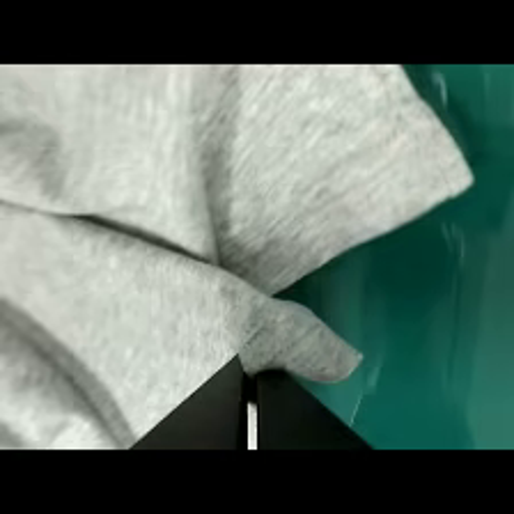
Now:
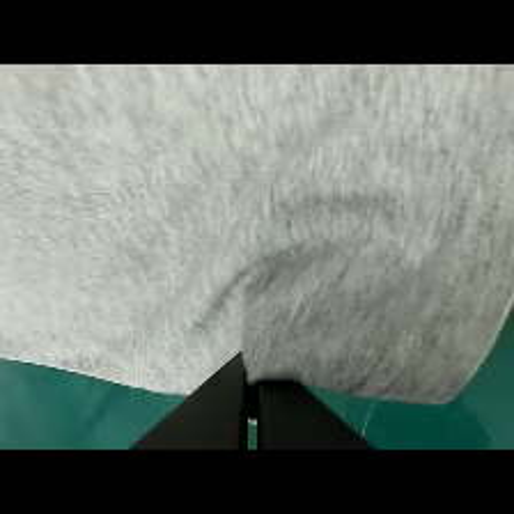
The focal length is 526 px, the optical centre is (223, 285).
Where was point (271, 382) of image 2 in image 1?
on the gripper
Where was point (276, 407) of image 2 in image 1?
on the gripper
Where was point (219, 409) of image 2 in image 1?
on the gripper
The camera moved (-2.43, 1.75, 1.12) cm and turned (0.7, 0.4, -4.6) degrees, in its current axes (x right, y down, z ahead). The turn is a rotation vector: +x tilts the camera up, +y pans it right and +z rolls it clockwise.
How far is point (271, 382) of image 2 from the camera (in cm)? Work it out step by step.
In image 1: it moves with the camera, so can't triangulate
Estimated depth ≈ 13.9 cm
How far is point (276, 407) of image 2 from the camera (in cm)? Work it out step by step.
In image 1: it moves with the camera, so can't triangulate
Estimated depth ≈ 12.3 cm
